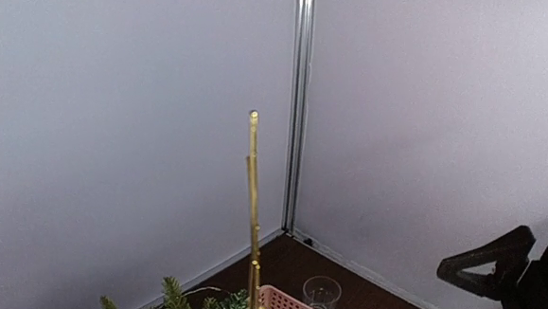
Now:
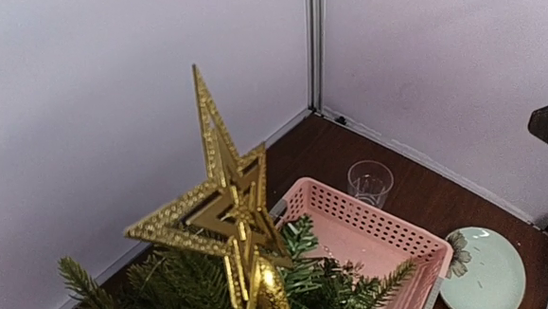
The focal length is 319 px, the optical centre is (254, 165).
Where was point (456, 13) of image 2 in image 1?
[408, 157]
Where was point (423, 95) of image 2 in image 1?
[378, 224]
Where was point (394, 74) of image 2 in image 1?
[355, 206]
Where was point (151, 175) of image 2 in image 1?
[142, 264]
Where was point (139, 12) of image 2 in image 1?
[157, 135]
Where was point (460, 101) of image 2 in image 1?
[409, 230]
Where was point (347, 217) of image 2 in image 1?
out of view
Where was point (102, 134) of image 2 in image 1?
[111, 222]
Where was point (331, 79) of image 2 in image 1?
[304, 205]
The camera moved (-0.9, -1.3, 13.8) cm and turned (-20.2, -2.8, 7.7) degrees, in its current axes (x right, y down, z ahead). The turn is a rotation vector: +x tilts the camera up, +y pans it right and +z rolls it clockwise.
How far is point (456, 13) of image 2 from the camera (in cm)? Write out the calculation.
Match in image 1: (408, 157)
Lens distortion: too large to triangulate
Depth ≈ 46.3 cm
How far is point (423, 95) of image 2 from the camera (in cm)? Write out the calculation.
Match in image 1: (378, 224)
Lens distortion: too large to triangulate
Depth ≈ 62.0 cm
